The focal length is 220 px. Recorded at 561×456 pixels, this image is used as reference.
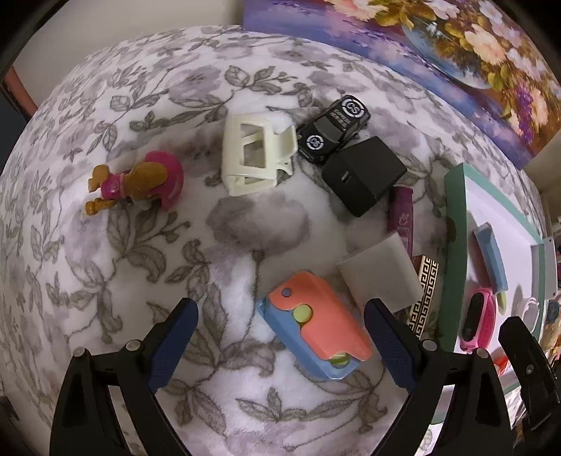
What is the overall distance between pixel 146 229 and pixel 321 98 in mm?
195

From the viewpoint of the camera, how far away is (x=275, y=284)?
0.135 m

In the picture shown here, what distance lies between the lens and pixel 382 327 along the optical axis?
0.286 ft

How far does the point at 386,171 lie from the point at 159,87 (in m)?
0.251

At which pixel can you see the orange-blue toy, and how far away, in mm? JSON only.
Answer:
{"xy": [314, 324], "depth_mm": 111}

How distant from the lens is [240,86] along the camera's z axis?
0.570 ft

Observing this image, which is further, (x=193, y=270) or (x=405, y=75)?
(x=405, y=75)

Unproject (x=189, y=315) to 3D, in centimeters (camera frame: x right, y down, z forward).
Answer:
(-4.6, 3.8, 9.7)

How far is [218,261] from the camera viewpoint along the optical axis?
13.5 centimetres

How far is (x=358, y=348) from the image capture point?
0.356 ft

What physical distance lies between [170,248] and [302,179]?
0.348 ft

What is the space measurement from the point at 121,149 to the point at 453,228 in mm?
311

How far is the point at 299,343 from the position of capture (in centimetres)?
11.0

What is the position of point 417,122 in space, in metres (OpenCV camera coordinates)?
(0.160, -0.137, 0.184)

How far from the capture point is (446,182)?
163mm

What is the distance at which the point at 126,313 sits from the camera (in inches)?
4.72

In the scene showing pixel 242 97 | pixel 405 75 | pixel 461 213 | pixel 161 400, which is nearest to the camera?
pixel 161 400

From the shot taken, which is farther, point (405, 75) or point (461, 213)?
point (405, 75)
